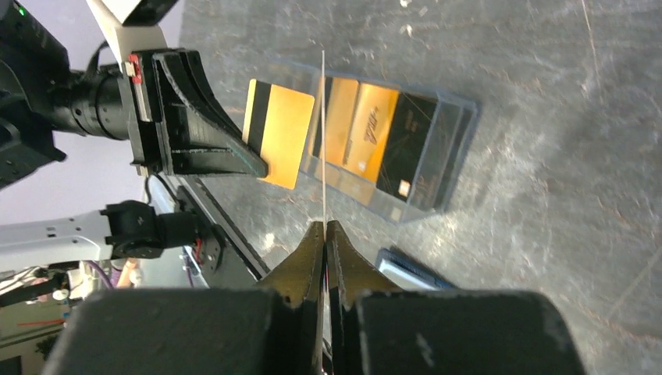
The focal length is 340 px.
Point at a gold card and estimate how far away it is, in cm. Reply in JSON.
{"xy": [279, 107], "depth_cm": 27.2}
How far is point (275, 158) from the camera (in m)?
0.293
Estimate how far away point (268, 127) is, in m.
0.281
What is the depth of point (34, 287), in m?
1.211
